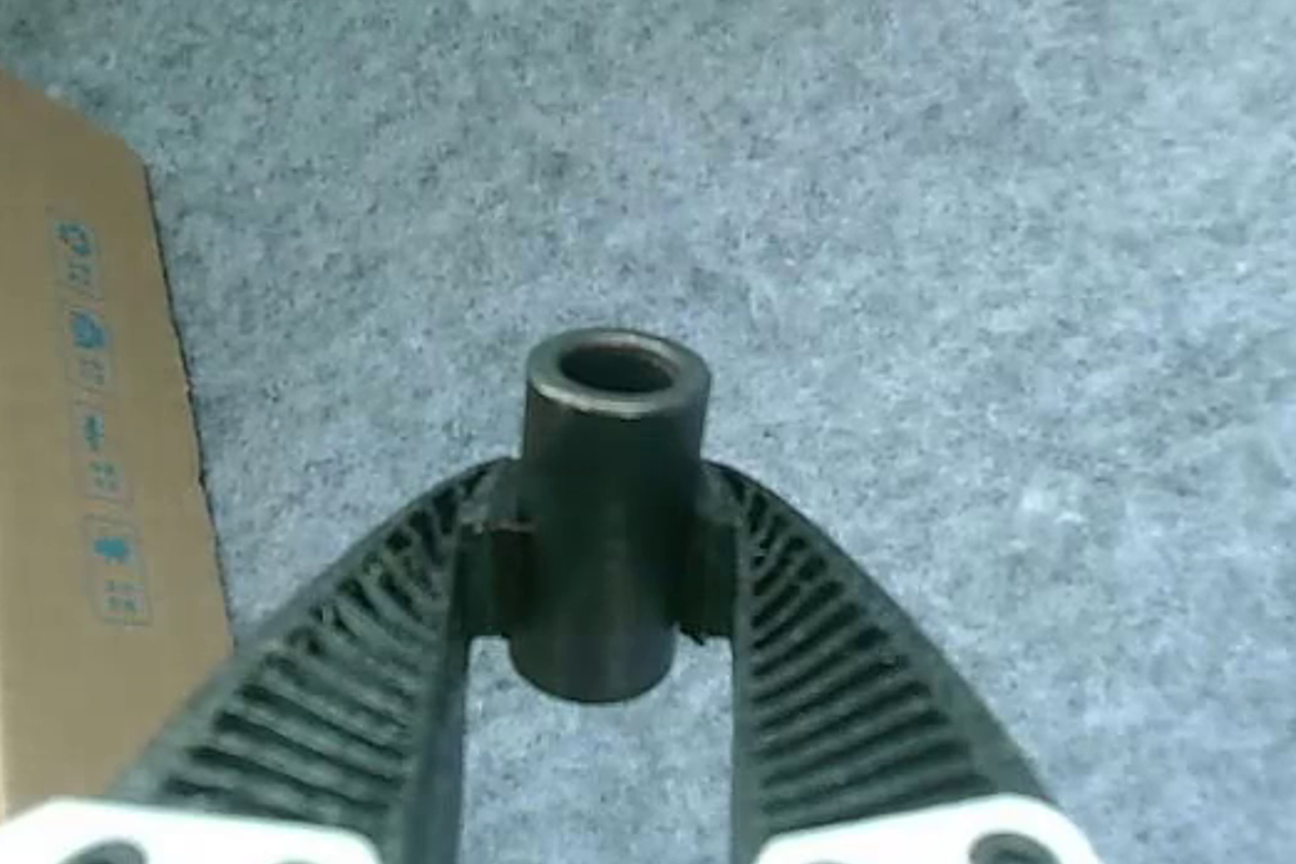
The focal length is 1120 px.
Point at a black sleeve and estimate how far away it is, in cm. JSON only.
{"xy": [609, 552], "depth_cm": 11.1}
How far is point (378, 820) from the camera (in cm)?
7.7
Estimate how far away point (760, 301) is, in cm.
19.3
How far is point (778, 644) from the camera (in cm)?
9.6
